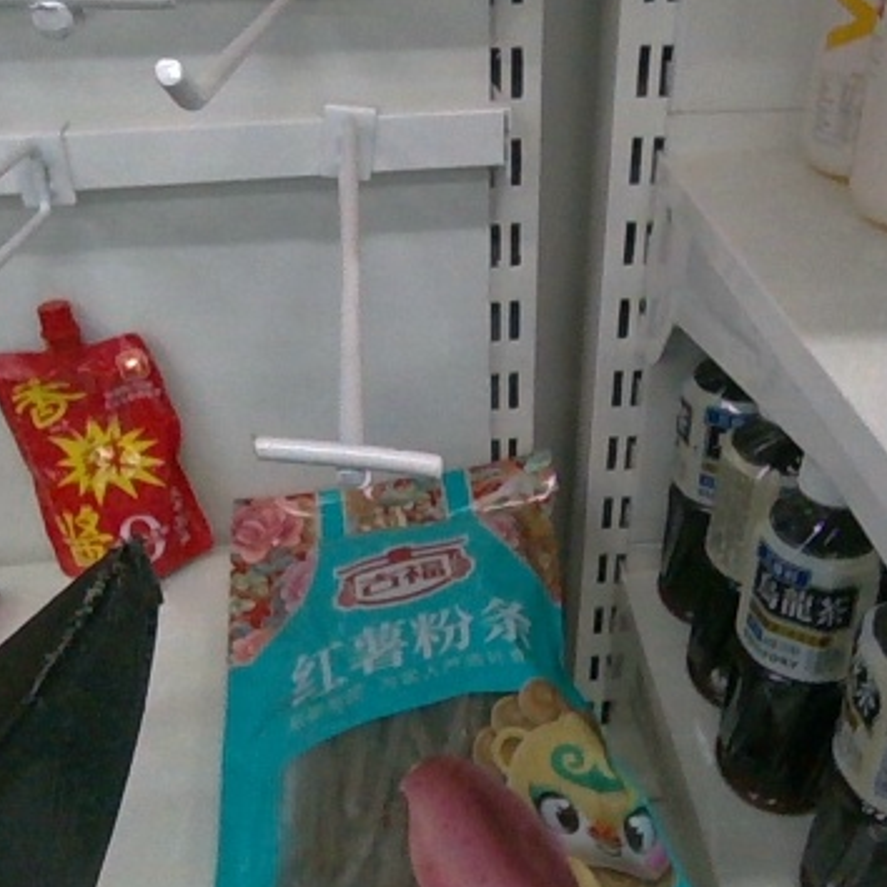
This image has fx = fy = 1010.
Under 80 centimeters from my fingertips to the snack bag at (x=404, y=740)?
yep
